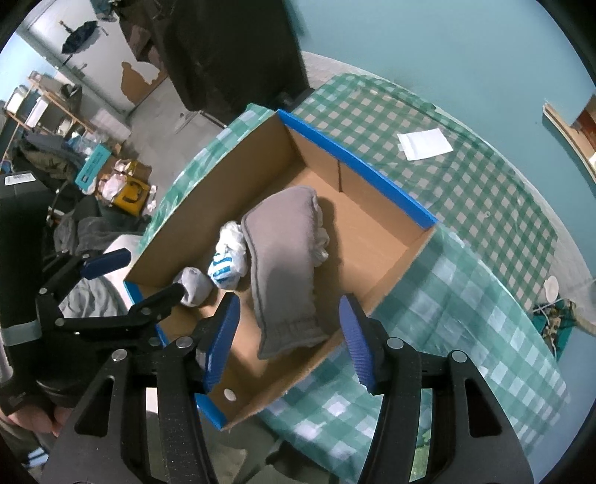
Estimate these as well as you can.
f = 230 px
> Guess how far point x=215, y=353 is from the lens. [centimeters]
7.6 cm.
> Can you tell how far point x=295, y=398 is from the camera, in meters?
0.266 m.
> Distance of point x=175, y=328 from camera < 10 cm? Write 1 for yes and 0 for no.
0
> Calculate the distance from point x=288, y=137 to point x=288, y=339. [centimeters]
25.7 cm.
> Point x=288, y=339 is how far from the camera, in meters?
0.221 m.
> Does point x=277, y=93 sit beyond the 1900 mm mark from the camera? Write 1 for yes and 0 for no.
0
